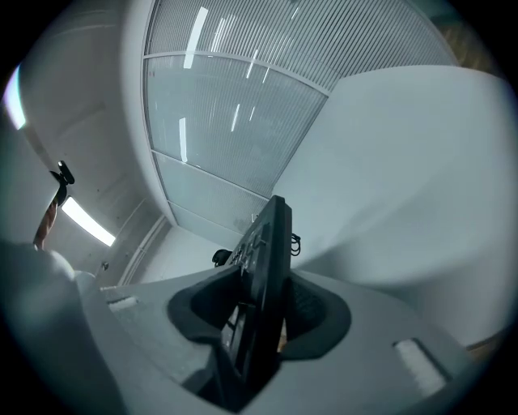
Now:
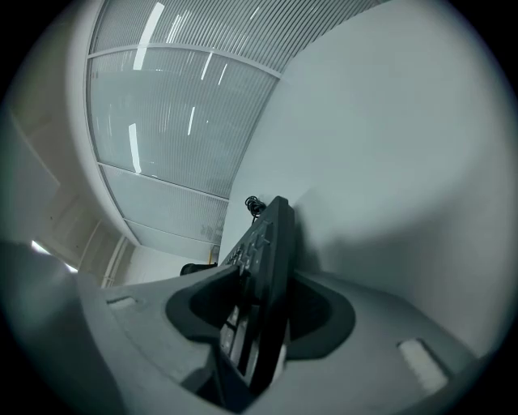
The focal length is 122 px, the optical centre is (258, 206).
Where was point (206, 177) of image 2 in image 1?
[248, 174]
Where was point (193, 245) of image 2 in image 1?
[224, 233]
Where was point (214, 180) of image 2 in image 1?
[254, 177]
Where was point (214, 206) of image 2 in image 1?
[251, 202]
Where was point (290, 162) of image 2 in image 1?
[330, 182]
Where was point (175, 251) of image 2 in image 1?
[208, 236]
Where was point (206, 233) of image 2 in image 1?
[238, 224]
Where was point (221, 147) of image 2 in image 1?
[265, 149]
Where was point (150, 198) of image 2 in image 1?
[194, 186]
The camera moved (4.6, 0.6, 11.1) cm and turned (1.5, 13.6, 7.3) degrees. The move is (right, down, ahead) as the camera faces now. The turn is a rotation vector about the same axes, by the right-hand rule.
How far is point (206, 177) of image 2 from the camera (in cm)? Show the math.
Match in image 1: (248, 174)
Lens distortion: small
With the camera's turn undone = (248, 174) rotated by (-1.5, -13.6, -7.3) degrees = (214, 179)
Shift in x = 214 − 206 = 8 px, too small to triangulate
Estimated depth ≈ 102.5 cm
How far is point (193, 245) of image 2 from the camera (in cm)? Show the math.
Match in image 1: (224, 233)
Lens distortion: too large to triangulate
Estimated depth ≈ 202.6 cm
